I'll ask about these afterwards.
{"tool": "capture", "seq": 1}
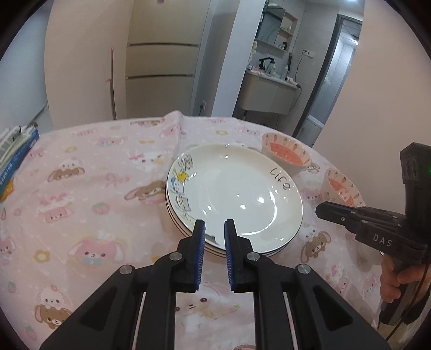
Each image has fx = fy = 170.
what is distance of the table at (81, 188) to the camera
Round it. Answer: 22 cm
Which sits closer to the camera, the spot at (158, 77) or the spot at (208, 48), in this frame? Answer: the spot at (158, 77)
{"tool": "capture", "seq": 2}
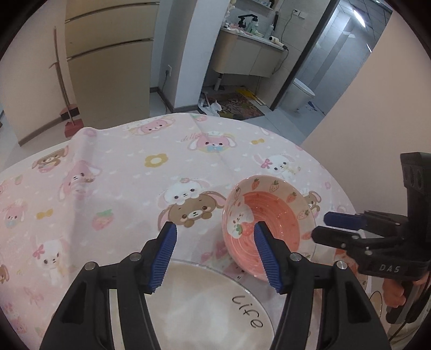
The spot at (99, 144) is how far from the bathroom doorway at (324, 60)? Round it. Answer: 349 cm
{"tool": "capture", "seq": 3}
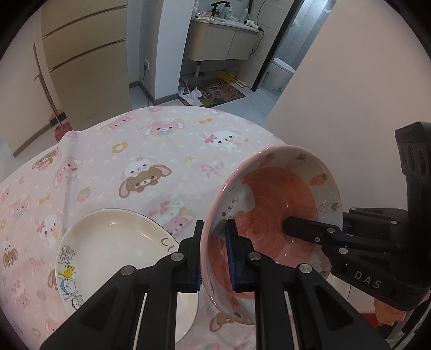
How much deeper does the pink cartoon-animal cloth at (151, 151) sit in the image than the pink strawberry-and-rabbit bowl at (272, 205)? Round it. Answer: 15 cm
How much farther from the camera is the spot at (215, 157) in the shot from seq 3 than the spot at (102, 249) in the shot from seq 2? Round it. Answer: 17 cm
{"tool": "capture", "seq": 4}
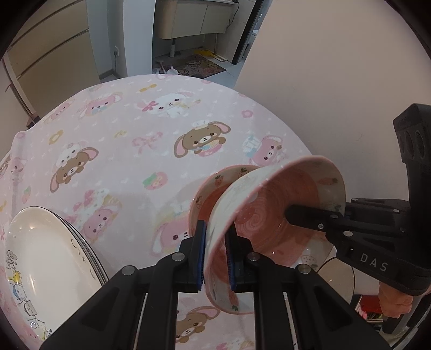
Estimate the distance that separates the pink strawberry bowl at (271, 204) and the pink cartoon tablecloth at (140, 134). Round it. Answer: 20 cm
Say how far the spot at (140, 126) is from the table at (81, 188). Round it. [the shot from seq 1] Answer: 24 cm
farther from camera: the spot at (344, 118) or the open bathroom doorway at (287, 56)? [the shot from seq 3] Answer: the open bathroom doorway at (287, 56)
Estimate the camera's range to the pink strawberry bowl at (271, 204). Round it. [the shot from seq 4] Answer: 14 cm
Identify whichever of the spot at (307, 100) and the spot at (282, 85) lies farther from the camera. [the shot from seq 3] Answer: the spot at (282, 85)
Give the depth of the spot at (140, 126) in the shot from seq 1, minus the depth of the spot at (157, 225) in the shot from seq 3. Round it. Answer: 20 cm
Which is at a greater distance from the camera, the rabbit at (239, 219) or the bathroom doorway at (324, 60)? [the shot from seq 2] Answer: the bathroom doorway
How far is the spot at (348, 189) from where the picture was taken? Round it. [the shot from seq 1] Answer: 31 cm
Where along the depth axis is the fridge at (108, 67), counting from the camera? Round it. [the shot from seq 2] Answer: 62 cm
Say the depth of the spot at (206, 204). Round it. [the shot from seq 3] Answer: 27 cm
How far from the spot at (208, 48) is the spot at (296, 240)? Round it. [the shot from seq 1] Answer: 174 cm
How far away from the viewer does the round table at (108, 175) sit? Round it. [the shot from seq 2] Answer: 20 cm
